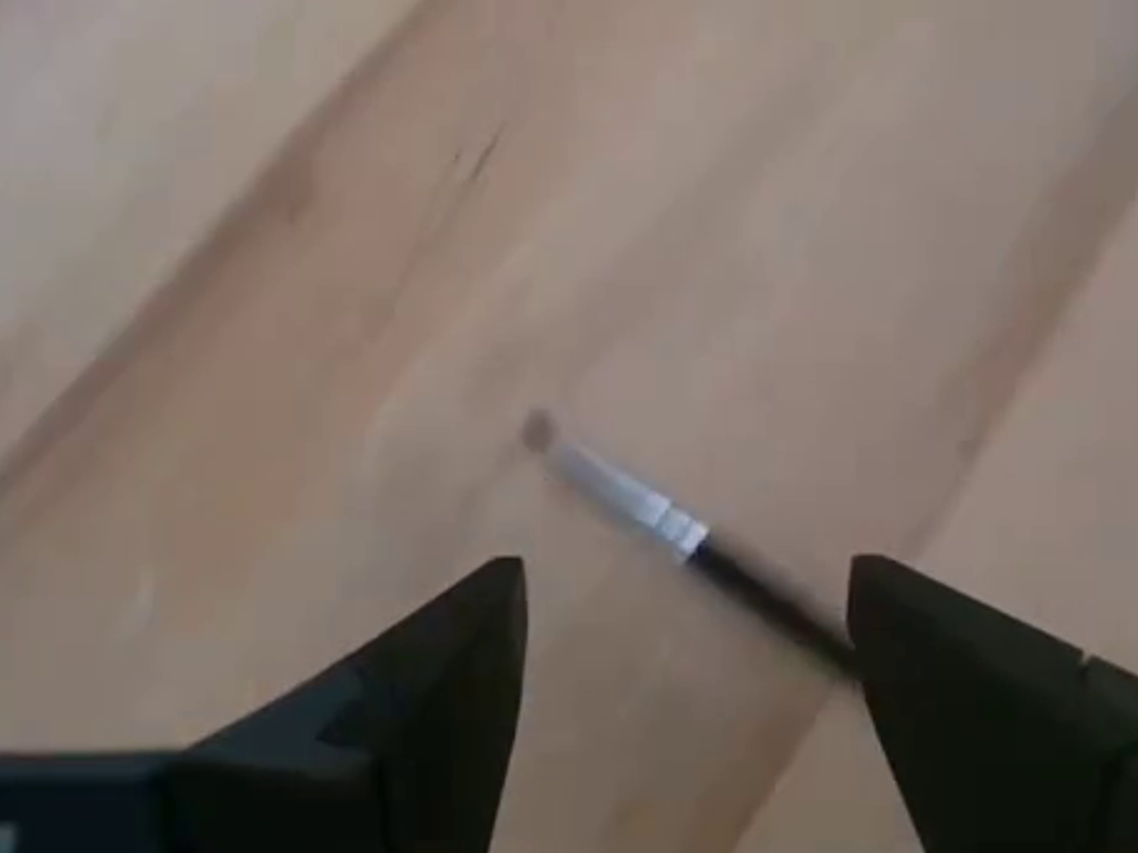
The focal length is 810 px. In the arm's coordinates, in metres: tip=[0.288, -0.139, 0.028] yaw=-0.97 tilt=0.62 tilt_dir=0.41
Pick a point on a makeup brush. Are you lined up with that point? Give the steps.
Makeup brush: at (596, 476)
Where the gripper would land if lowered straight down: (650, 617)
Offset right in the image ~ -0.010 m
Offset up in the image ~ 0.025 m
Image right, in the arm's axes = (cos(yaw), sin(yaw)) = (cos(-0.97), sin(-0.97)) = (0.565, -0.825)
Image up, in the arm's axes = (-sin(yaw), cos(yaw)) = (0.825, 0.565)
Move = offset right * image right + offset up * image up = -0.010 * (0.565, -0.825) + 0.025 * (0.825, 0.565) = (0.015, 0.022) m
New position = tip + move = (0.288, -0.139) + (0.015, 0.022) = (0.303, -0.117) m
Distance to move = sqrt(0.015**2 + 0.022**2) = 0.027 m
Lined up (within 0.02 m)? 0.027 >= 0.02, so no
